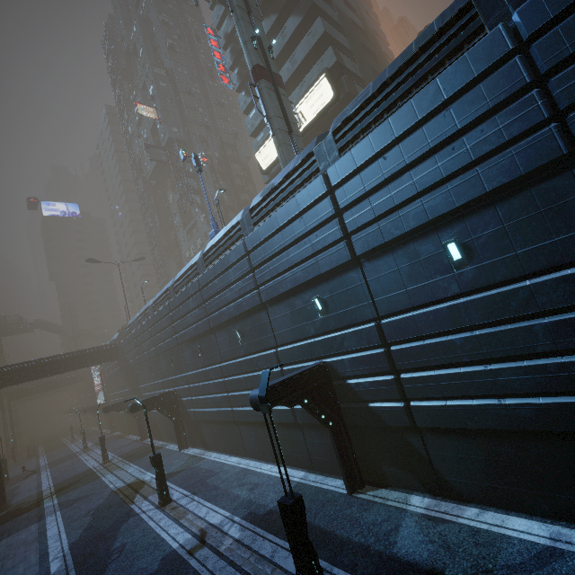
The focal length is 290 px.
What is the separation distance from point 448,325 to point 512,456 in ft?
12.4

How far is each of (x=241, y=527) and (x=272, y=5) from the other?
39.7 m

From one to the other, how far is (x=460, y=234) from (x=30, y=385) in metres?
78.0

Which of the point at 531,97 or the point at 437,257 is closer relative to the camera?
the point at 531,97

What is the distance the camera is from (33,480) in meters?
29.7

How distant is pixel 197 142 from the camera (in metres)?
47.6

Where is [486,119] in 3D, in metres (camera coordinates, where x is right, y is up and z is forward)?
(5.11, 4.32, 7.38)

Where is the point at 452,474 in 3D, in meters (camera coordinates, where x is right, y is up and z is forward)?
(5.13, -5.83, 8.95)

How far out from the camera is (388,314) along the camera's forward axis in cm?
1015

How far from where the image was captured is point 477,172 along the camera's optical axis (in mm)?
7461

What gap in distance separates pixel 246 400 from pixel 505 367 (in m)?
13.0

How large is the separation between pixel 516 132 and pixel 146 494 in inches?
913

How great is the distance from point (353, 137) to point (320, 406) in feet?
33.4

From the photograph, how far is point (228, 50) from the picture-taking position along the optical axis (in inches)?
1304

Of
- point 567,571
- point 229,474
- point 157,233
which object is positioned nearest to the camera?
point 567,571

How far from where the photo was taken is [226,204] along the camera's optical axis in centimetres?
4938

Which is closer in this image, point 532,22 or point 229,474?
point 532,22

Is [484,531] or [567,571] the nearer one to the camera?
[567,571]

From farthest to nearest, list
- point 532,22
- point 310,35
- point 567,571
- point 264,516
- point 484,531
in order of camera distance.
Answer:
point 310,35, point 264,516, point 484,531, point 532,22, point 567,571

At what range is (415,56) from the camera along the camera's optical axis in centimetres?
873

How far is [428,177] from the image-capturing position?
27.3 feet

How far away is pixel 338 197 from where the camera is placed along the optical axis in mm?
10641

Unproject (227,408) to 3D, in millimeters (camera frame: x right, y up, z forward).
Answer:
(-3861, -7809, 18578)
